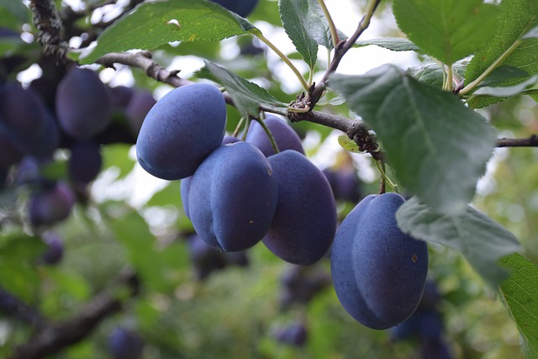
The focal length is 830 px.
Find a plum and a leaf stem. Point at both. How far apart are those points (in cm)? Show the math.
Plum: pixel (378, 263), depth ≈ 27.0 cm
Leaf stem: pixel (490, 68), depth ≈ 28.2 cm
Difference across the image ≈ 7.7 cm
Depth difference = 28.2 − 27.0 = 1.2 cm
Distance = √(difference across the image² + depth difference²) = √(7.7² + 1.2²) = 7.8 cm
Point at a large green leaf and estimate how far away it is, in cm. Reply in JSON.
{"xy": [423, 134], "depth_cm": 23.2}
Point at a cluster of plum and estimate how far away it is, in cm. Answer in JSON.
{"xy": [239, 177], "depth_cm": 27.5}
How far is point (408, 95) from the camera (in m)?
0.242
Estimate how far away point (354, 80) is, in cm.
24.8
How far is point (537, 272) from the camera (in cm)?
28.9
